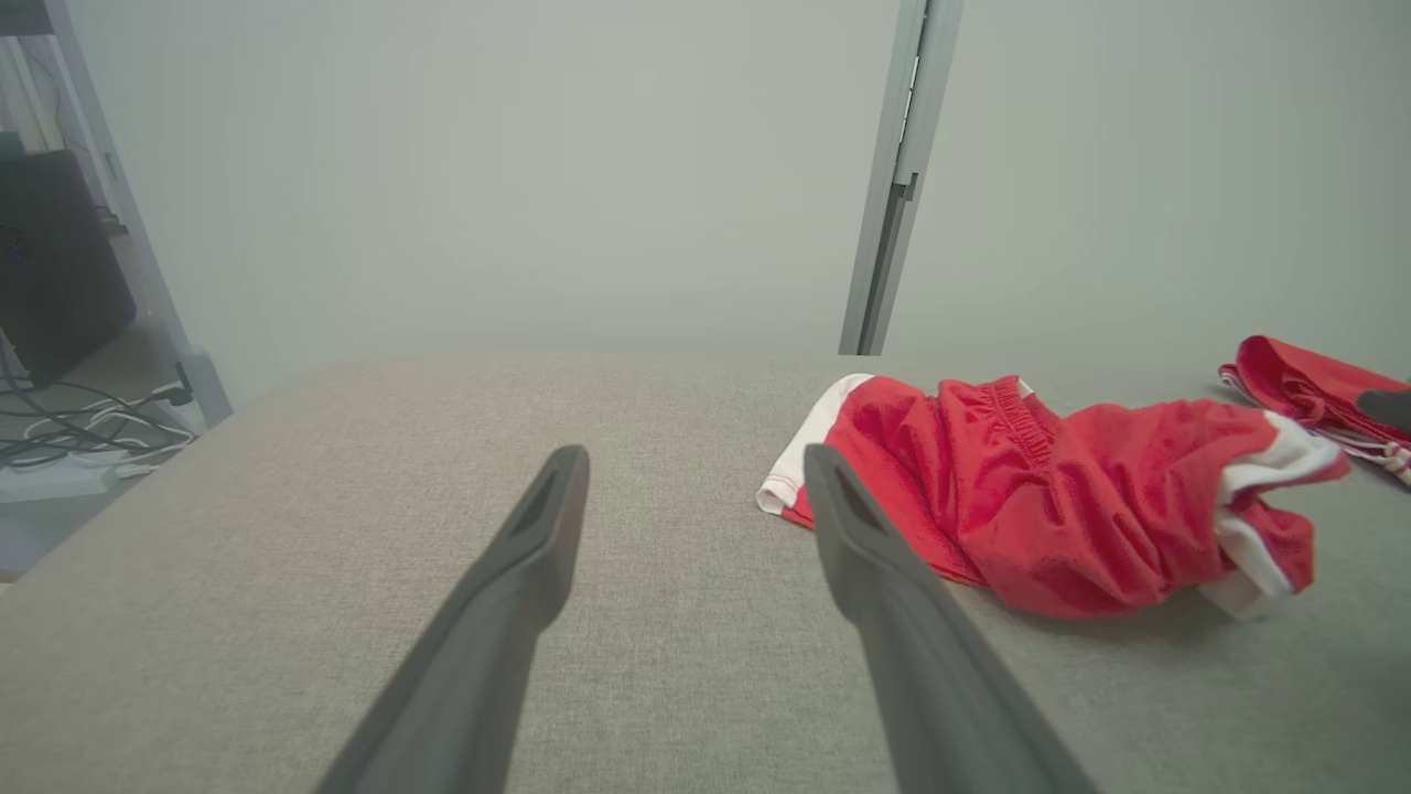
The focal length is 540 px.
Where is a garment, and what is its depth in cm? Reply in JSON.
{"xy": [1085, 511], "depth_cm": 21.4}
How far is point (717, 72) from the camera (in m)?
0.618
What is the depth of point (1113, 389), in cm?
44.6
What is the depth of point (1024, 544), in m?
0.224
